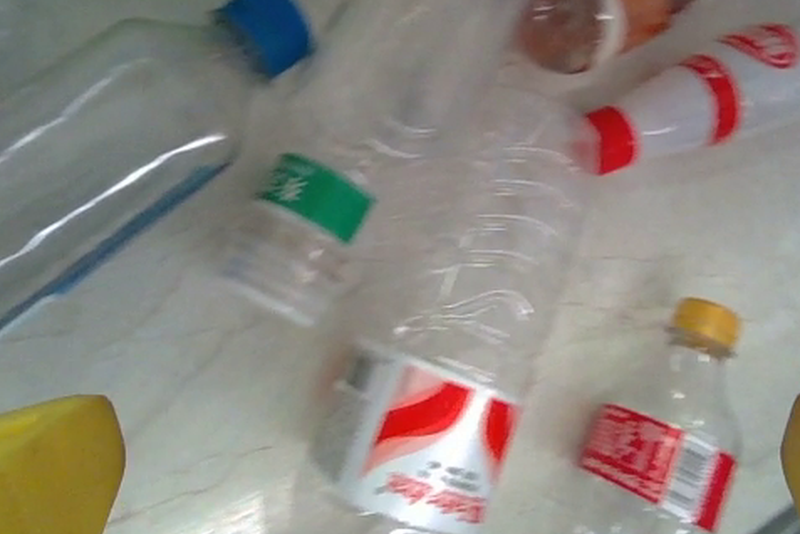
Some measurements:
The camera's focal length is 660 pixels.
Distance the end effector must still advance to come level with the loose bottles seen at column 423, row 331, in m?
About 0.109 metres.
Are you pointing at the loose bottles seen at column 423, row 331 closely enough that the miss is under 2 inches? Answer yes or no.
No
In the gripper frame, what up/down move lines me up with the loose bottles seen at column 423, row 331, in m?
Down: 0.070 metres.
